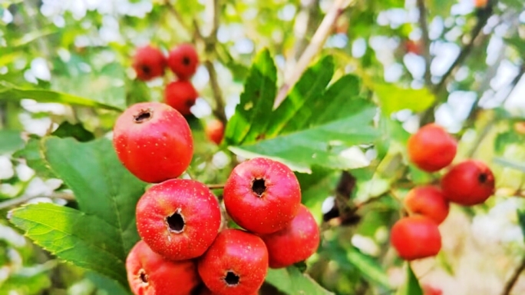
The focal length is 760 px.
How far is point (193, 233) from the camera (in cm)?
16.6
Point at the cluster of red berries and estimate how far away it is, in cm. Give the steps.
Location: (200, 216)
Opposite edges: (113, 140), (285, 266)
Apparent size = sqrt((285 - 113)**2 + (266 - 140)**2) = 213 px
True size ~ 4.8 cm
Depth = focal length * true size / apparent size = 760 * 4.8 / 213 = 17.1 cm
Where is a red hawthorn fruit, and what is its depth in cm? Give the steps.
Location: (178, 218)
Opposite edges: (136, 213), (220, 223)
Apparent size = sqrt((220 - 136)**2 + (223 - 213)**2) = 85 px
True size ~ 1.9 cm
Depth = focal length * true size / apparent size = 760 * 1.9 / 85 = 17.0 cm
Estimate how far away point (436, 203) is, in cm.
26.2
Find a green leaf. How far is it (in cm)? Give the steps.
Location: (306, 121)
Opposite edges: (229, 126), (372, 118)
Apparent size = sqrt((372 - 229)**2 + (126 - 118)**2) = 143 px
True size ~ 4.0 cm
Depth = focal length * true size / apparent size = 760 * 4.0 / 143 = 21.3 cm
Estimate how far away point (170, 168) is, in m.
0.18
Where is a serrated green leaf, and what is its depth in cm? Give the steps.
Location: (318, 145)
Opposite edges: (232, 151), (378, 134)
Apparent size = sqrt((378 - 232)**2 + (151 - 134)**2) = 147 px
True size ~ 4.0 cm
Depth = focal length * true size / apparent size = 760 * 4.0 / 147 = 20.7 cm
